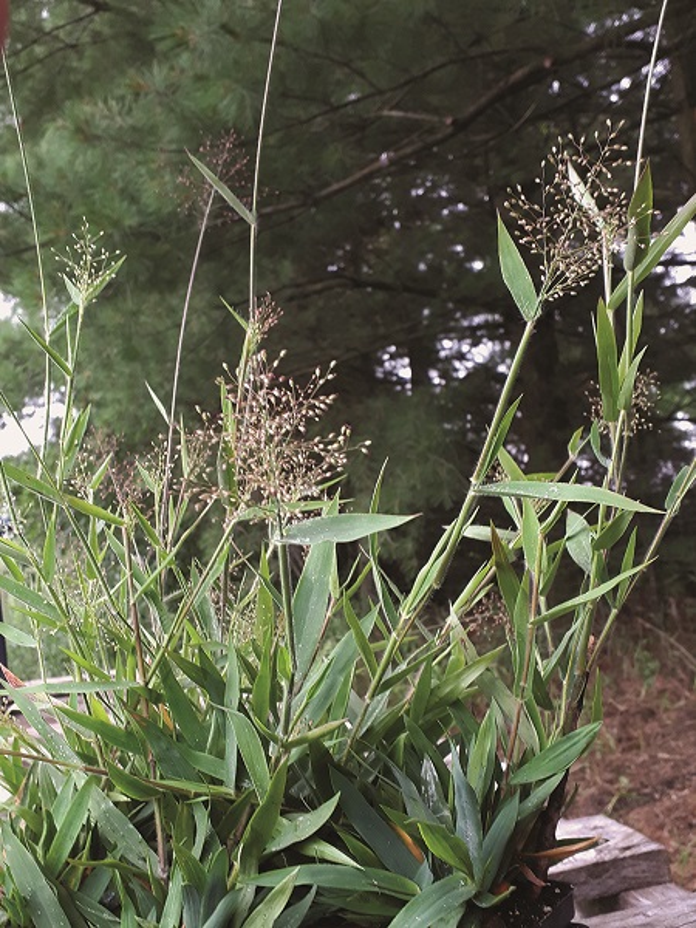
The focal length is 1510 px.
Question: Depth of the tall slender stalk located at <452, 535> from the viewer?
Answer: The distance between the lens and the tall slender stalk located at <452, 535> is 30.2in.

Question: Depth of the bamboo-like leaf located at <562, 494> from the viewer?
Answer: The distance between the lens and the bamboo-like leaf located at <562, 494> is 29.8in.

Question: Depth of the thin wiry stem located at <178, 370> from the viewer?
Answer: The distance between the lens and the thin wiry stem located at <178, 370> is 36.0in.

Question: Depth of point <330, 687> from the viewer?
Answer: The distance between the lens and point <330, 687> is 32.4in.

Question: Depth of point <433, 771> from the viewer?
Answer: The distance between the lens and point <433, 771> is 32.4in.

Question: Depth of point <419, 702> from the viewer?
Answer: The distance between the lens and point <419, 702> is 33.3in.

